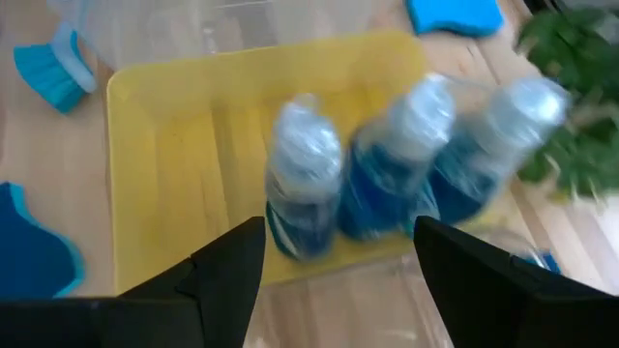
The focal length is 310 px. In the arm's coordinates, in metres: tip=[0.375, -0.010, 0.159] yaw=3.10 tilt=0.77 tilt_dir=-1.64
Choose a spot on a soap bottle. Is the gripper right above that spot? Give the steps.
Soap bottle: at (304, 165)
Spot straight below the gripper: (324, 275)
Error right in the picture ≈ -0.015 m
Error up in the picture ≈ 0.023 m
Picture right, in the arm's axes = (cos(yaw), sin(yaw)) = (cos(3.10), sin(3.10)) = (-0.999, 0.042)
Picture up, in the arm's axes = (-sin(yaw), cos(yaw)) = (-0.042, -0.999)
Move = error right × picture right + error up × picture up = -0.015 × (-0.999, 0.042) + 0.023 × (-0.042, -0.999) = (0.014, -0.024) m
New position = tip + move = (0.375, -0.010) + (0.014, -0.024) = (0.389, -0.034) m
Length of the move = √(0.014² + (-0.024)²) = 0.028 m
Lined up (within 0.02 m)? 0.028 ≥ 0.02, so no
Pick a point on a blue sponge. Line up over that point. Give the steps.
Blue sponge: at (469, 17)
Spot straight below the gripper: (324, 275)
Error right in the picture ≈ 0.169 m
Error up in the picture ≈ 0.282 m
Picture right, in the arm's axes = (cos(yaw), sin(yaw)) = (cos(3.10), sin(3.10)) = (-0.999, 0.042)
Picture up, in the arm's axes = (-sin(yaw), cos(yaw)) = (-0.042, -0.999)
Move = error right × picture right + error up × picture up = 0.169 × (-0.999, 0.042) + 0.282 × (-0.042, -0.999) = (-0.181, -0.275) m
New position = tip + move = (0.375, -0.010) + (-0.181, -0.275) = (0.194, -0.285) m
Length of the move = √((-0.181)² + (-0.275)²) = 0.329 m
Lined up before moving (within 0.02 m)? 0.329 ≥ 0.02, so no
